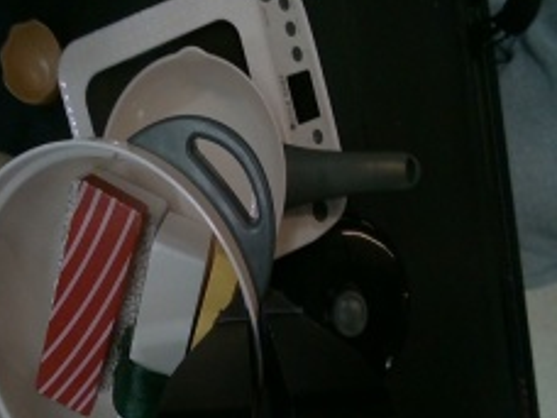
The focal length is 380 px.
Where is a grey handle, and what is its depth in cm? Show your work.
Position in the image: (360, 172)
Edge pixels: (287, 173), (418, 173)
Size in pixels = 418 - 287 = 131 px
Actual size: about 8.9 cm
Distance from the camera = focal length * actual size / size in pixels = 380 * 8.9 / 131 = 25.8 cm
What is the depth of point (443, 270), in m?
0.317
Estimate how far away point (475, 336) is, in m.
0.321
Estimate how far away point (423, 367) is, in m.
0.319
